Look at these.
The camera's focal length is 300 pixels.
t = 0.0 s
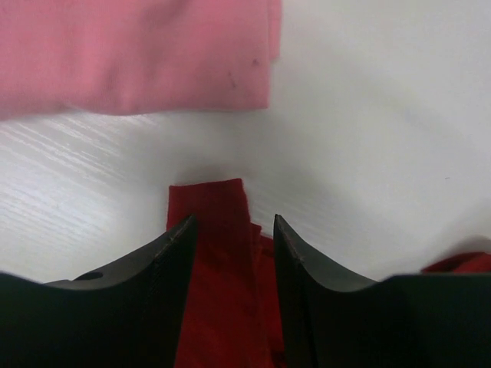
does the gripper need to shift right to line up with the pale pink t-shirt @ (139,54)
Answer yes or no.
No
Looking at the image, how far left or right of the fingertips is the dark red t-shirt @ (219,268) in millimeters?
The left/right displacement of the dark red t-shirt @ (219,268) relative to the tool tip is 9 mm to the left.
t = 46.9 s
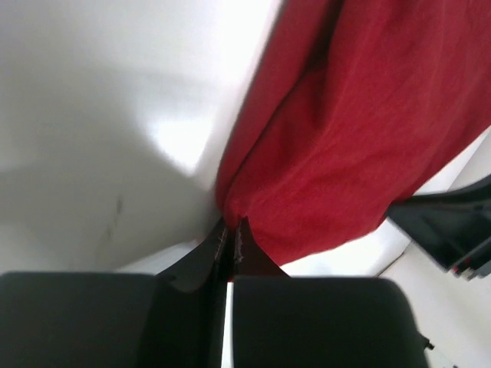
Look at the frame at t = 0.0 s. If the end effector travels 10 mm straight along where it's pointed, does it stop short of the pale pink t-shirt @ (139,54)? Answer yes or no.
Yes
